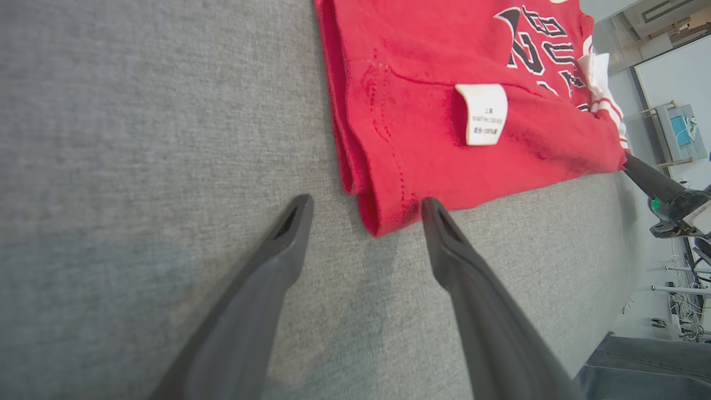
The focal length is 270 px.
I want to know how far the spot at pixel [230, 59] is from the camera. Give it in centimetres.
8.5 centimeters
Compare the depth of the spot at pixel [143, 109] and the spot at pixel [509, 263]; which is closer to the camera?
the spot at pixel [143, 109]
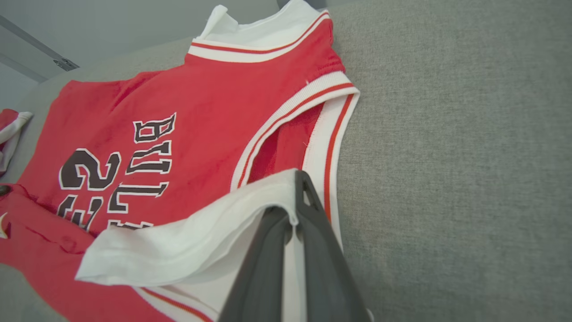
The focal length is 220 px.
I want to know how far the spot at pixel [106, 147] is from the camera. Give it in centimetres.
20.4 centimeters
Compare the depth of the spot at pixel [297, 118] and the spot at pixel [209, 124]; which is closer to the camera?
the spot at pixel [297, 118]
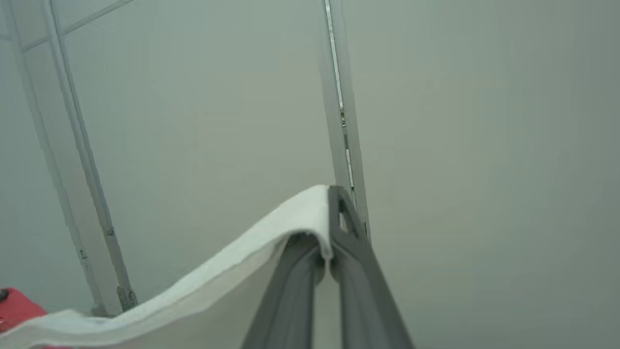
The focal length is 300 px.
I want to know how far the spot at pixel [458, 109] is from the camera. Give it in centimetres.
37.2 centimeters
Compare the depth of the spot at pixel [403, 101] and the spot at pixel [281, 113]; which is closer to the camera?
the spot at pixel [403, 101]
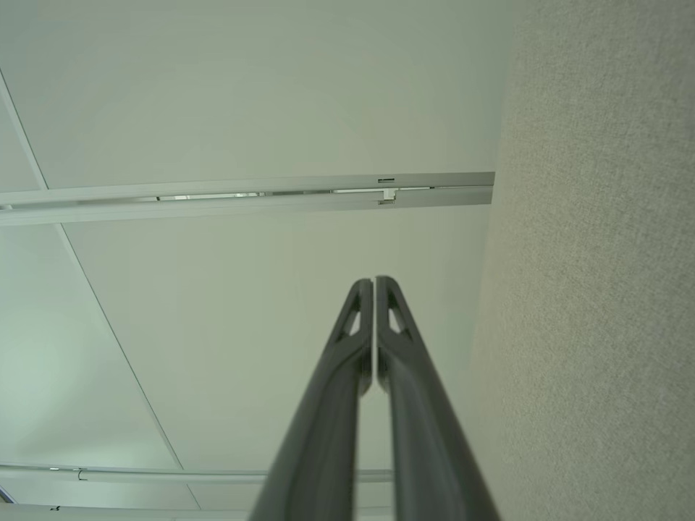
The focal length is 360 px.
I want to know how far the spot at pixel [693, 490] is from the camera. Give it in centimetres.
13.6 centimeters
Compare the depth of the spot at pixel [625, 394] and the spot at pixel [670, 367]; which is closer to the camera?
the spot at pixel [670, 367]
